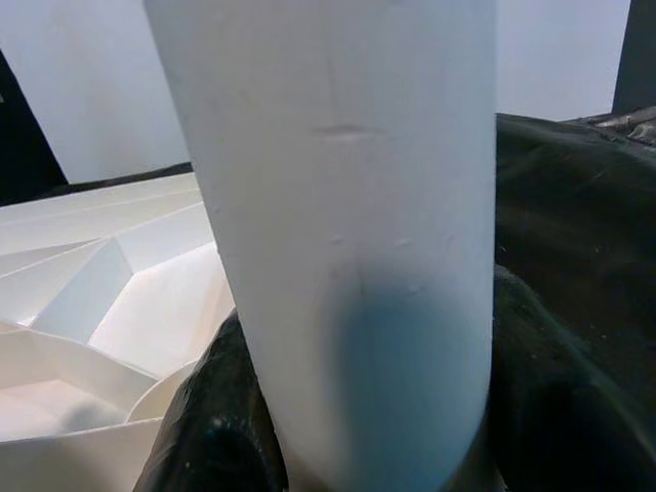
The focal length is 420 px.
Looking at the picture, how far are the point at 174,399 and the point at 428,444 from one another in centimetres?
3.7

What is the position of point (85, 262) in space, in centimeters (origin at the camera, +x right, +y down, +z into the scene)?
(-16.1, 1.4, 27.5)

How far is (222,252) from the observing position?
56 millimetres

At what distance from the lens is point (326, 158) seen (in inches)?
2.00

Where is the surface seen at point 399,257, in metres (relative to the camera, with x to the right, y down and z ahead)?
(0.009, 0.002, 0.053)

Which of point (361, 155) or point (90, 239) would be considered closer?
point (361, 155)

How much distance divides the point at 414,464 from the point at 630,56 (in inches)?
24.36

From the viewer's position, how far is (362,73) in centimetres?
4.8

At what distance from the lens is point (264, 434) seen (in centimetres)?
5.9

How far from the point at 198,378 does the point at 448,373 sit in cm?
3.6

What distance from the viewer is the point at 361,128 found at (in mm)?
50

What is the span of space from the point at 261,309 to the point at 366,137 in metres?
0.03

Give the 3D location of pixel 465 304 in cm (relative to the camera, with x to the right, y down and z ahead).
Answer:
(1.8, 0.8, 5.5)

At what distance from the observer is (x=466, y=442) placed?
59 millimetres

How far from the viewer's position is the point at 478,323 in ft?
0.18

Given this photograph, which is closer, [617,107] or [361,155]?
[361,155]

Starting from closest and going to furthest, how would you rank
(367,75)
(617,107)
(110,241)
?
(367,75)
(110,241)
(617,107)

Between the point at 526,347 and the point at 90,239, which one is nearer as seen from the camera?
the point at 526,347

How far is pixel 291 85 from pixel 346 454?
4.9cm

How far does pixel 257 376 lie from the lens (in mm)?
61

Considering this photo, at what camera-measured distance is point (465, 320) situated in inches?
2.16

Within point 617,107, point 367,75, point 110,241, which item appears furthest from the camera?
point 617,107
